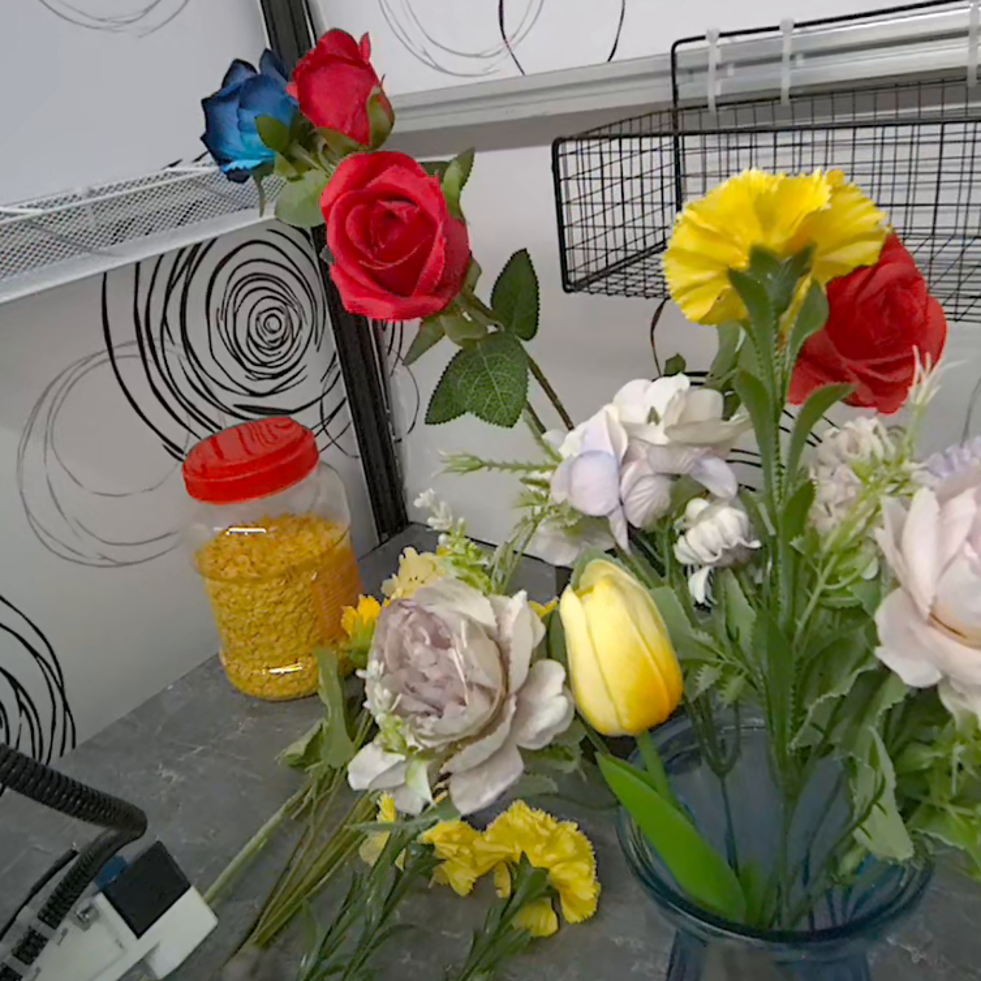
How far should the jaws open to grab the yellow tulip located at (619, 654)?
Just about 2.9 centimetres.
